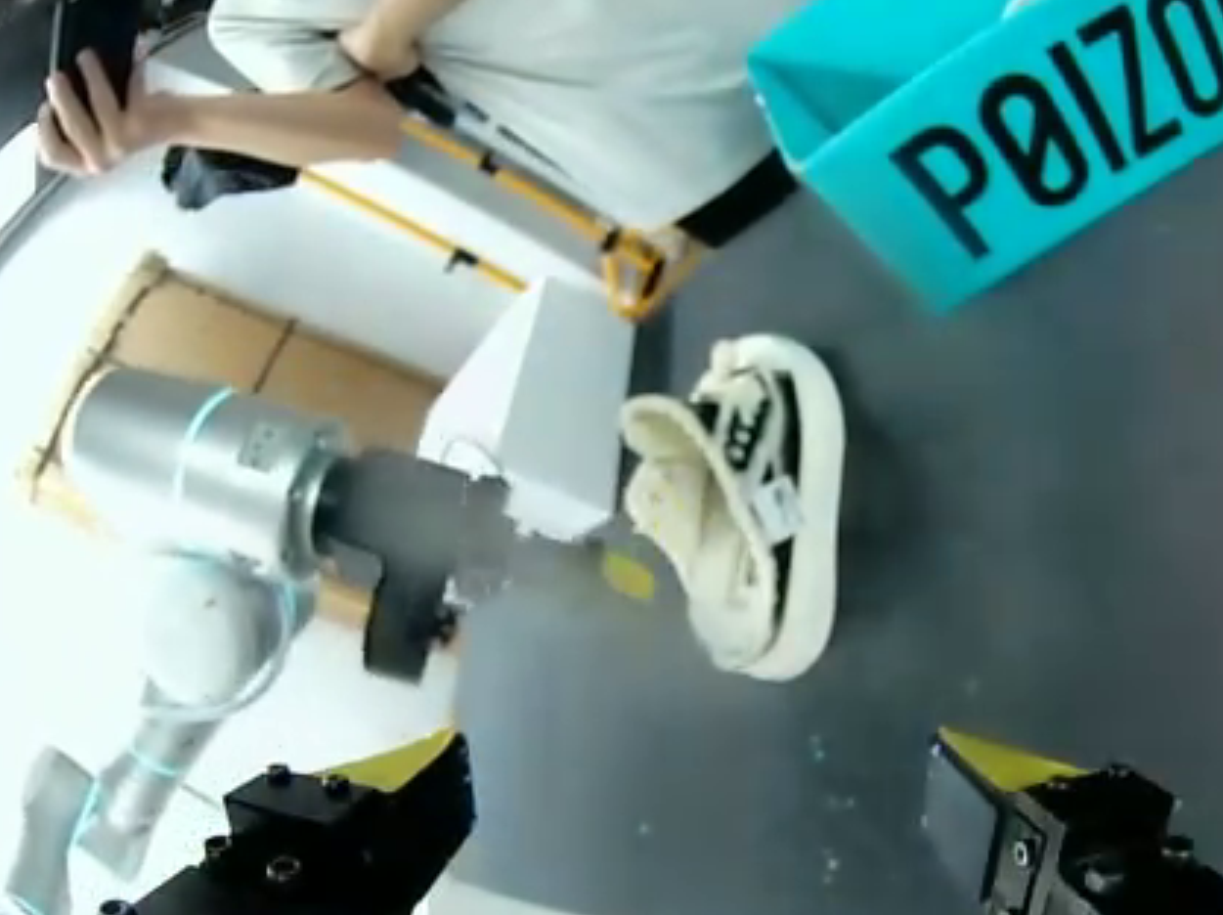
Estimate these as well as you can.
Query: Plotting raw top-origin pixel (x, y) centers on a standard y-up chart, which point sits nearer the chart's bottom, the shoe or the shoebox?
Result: the shoebox
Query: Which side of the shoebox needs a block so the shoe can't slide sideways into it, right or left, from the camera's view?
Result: left
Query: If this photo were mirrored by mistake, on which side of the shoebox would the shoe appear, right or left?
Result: right
